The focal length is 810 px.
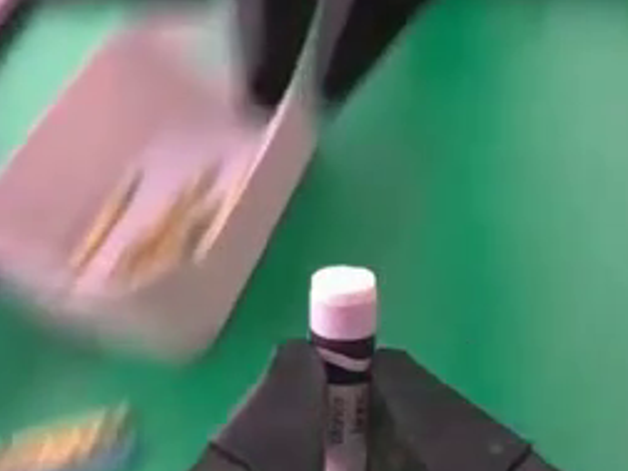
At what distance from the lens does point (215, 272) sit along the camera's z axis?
0.405 metres

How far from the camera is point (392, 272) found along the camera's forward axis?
441mm

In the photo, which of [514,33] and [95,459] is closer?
[95,459]

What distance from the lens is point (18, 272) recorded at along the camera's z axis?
40.1cm

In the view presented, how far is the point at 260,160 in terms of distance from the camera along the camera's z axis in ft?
1.412

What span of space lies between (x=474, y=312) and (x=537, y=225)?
0.065 m

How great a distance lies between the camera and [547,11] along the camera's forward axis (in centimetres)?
55.3

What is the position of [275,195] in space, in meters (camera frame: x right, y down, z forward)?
(-0.022, -0.022, 0.453)

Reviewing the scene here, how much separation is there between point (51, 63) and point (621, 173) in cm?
44.9

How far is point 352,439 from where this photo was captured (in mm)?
95

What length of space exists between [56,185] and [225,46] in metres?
0.136

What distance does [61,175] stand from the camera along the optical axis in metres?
0.480

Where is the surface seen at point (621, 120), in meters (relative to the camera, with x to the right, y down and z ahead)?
(0.177, -0.066, 0.474)

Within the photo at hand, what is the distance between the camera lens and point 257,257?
1.465ft

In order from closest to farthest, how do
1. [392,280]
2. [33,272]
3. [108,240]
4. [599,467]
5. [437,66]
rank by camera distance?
[599,467] → [33,272] → [392,280] → [108,240] → [437,66]

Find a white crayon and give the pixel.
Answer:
(340,412)

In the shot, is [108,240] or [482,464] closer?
[482,464]

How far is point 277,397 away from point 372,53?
5.93 inches
